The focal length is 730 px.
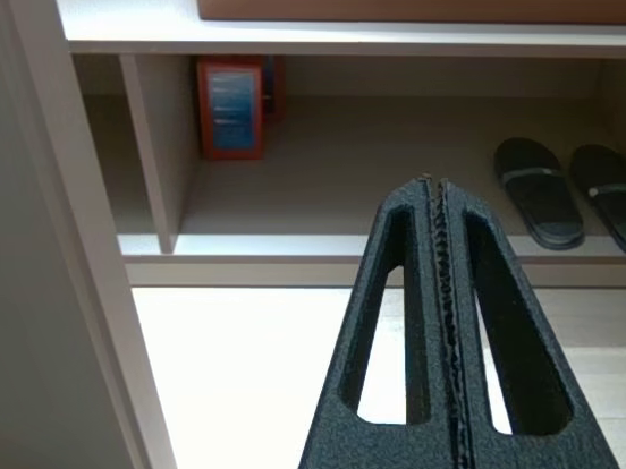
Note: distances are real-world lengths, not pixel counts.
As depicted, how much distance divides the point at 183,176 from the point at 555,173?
645mm

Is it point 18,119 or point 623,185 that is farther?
point 623,185

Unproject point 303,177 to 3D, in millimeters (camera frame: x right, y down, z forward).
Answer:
(-19, -104, 1337)

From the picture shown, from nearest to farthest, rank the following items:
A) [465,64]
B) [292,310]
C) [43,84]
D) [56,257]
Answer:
[43,84] → [56,257] → [292,310] → [465,64]

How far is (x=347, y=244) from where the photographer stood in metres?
1.204

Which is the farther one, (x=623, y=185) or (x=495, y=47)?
(x=623, y=185)

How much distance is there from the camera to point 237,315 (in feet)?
3.811

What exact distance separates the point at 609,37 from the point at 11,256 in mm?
756

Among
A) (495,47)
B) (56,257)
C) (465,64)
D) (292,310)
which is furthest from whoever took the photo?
(465,64)

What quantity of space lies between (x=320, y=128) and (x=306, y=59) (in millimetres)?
160

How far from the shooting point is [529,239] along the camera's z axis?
1.177 meters

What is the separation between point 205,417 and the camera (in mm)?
1018

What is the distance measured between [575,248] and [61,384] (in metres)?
0.809

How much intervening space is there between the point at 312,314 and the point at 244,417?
211mm

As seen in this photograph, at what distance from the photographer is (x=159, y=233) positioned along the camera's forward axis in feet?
3.858

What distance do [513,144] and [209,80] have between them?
562mm

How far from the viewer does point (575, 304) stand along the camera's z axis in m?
1.152

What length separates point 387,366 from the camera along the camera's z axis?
1.064 meters

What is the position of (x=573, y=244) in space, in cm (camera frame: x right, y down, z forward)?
(41.9, 1.5, 116.4)

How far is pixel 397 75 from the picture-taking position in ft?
4.949

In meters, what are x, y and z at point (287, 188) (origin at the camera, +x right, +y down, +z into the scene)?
(-0.046, -0.082, 1.310)

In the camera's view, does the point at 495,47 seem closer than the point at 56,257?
No

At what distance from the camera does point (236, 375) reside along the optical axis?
1.071 meters
